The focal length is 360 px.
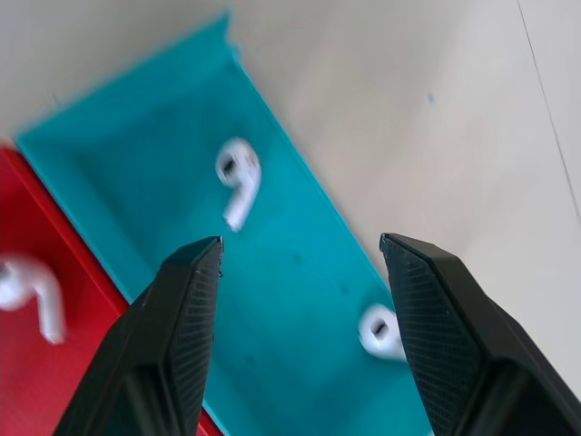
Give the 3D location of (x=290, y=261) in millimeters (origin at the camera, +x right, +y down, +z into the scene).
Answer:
(2, 20, 170)

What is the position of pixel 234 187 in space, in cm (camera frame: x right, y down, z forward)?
(-2.3, -1.4, 16.2)

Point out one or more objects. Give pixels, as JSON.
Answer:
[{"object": "blue tray", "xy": [300, 310]}]

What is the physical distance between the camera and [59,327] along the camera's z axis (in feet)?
0.44

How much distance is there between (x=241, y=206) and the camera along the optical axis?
15.7 cm

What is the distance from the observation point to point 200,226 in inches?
6.38

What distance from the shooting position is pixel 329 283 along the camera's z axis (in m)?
0.17

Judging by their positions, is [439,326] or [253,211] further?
[253,211]

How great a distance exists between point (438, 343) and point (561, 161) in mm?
171

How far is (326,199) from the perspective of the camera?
0.17 m

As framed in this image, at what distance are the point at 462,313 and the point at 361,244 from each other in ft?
0.38

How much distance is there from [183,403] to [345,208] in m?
0.13

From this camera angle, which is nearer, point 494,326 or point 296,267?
point 494,326

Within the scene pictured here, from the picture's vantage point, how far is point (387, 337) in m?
0.17

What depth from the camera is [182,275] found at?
7.3cm

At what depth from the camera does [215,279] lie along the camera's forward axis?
0.319 ft
